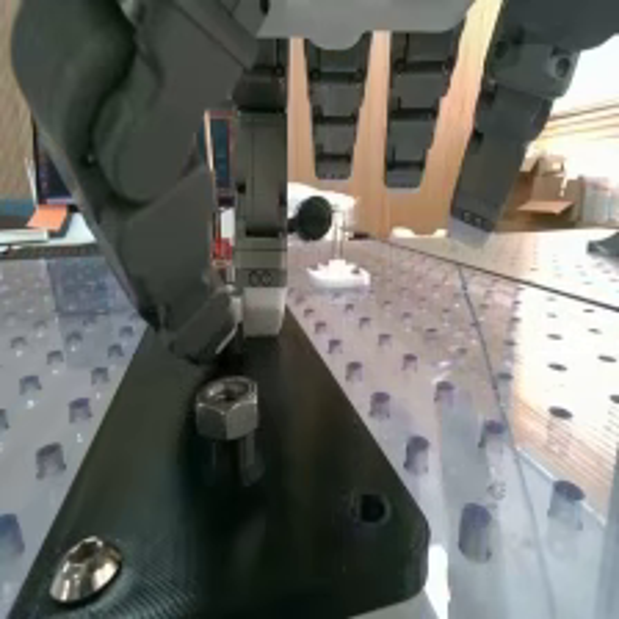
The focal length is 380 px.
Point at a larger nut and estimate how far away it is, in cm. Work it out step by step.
Position in the image: (227, 410)
Edge pixels: (197, 408), (255, 408)
Span in pixels = 255 - 197 = 58 px
True span: about 1.2 cm
Depth = focal length * true span / span in pixels = 380 * 1.2 / 58 = 7.9 cm
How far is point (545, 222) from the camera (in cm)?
272.3
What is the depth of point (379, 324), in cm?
19.4
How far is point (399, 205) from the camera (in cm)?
281.8
